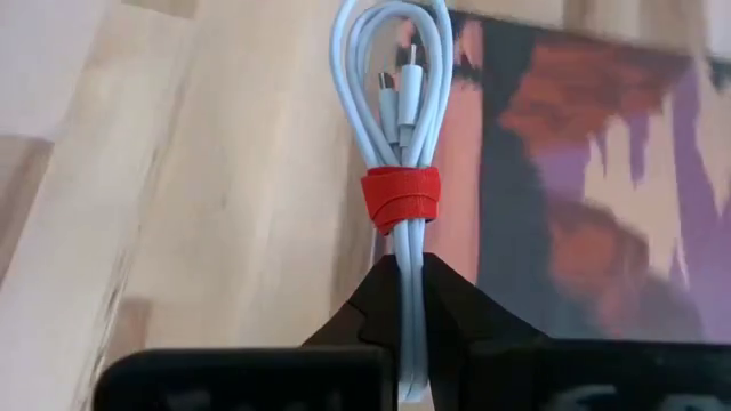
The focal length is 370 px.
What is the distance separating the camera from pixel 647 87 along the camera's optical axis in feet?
0.60

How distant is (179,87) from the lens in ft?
0.53

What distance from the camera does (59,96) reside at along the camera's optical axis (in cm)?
15.4

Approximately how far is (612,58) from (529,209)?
3.72 inches

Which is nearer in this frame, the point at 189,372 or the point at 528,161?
the point at 189,372

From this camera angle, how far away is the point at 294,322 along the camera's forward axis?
145mm

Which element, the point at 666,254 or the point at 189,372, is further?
the point at 666,254

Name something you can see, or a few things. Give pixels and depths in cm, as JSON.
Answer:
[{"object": "red strap", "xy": [401, 196], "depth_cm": 9.6}]

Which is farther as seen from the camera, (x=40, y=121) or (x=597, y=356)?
(x=40, y=121)

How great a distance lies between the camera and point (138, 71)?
0.524ft

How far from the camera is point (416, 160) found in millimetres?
101

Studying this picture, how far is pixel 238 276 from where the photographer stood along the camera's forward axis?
0.15m

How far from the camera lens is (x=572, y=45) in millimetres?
184

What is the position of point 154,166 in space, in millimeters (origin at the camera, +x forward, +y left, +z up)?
(153, 91, 16)

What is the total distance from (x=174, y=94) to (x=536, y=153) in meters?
0.16

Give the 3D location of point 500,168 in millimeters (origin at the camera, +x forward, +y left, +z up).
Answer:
(166, -58, 16)

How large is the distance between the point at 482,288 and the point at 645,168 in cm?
10.1

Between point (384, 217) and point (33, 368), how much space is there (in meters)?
0.14
